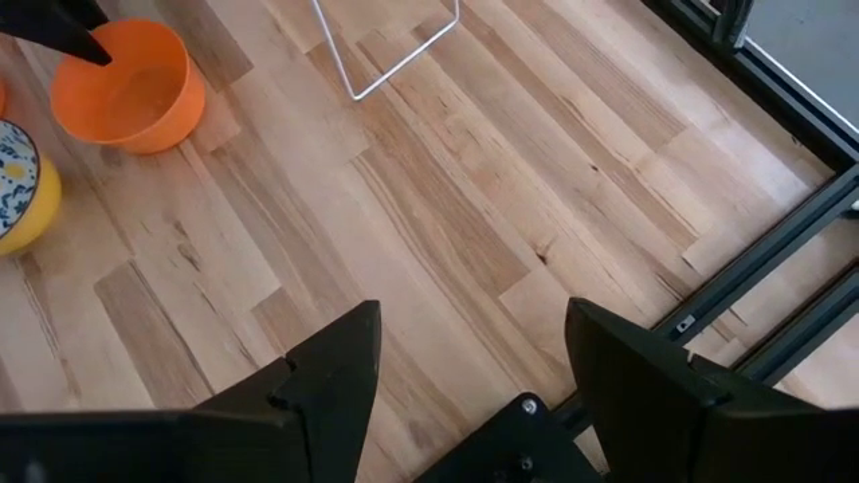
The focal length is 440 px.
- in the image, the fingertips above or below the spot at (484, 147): below
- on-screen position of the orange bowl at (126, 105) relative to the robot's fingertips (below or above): above
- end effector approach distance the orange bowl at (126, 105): 32.0 cm
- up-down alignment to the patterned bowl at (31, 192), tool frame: down: 2.7 cm
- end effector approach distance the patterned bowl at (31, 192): 23.5 cm
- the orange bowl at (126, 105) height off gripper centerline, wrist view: up: 3.5 cm
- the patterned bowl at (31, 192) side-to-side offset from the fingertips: left: 33.1 cm
